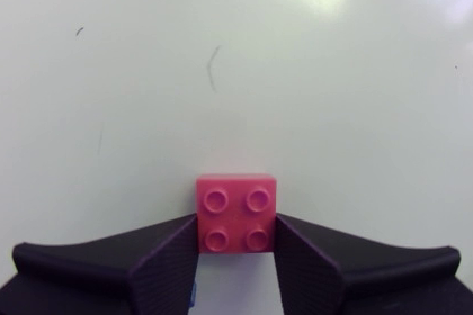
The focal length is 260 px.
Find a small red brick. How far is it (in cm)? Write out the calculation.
Pixel: (238, 203)
Endpoints: (196, 214), (275, 214)
Apparent size = 275 − 196 = 79 px
Physical size ≈ 3.1 cm
Depth = focal length × physical size / apparent size = 260 × 3.1 / 79 = 10.2 cm
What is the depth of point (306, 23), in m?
0.117
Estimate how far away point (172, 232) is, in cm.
7.3
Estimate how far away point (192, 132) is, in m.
0.117
